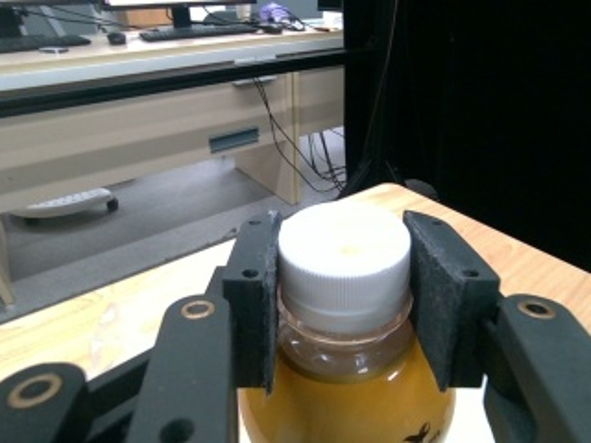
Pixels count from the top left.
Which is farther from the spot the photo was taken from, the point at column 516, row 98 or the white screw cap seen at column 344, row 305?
The point at column 516, row 98 is the more distant one.
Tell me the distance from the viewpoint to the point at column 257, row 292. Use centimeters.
That's 6.8 centimeters.
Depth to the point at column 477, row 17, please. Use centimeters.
The camera is 132.7 centimeters from the point at column 477, row 17.
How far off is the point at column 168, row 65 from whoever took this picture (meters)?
Depth: 1.284 meters.
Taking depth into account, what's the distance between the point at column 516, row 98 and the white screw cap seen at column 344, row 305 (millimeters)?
I'd say 1480 millimeters.
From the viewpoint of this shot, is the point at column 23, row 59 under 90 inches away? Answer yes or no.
Yes.
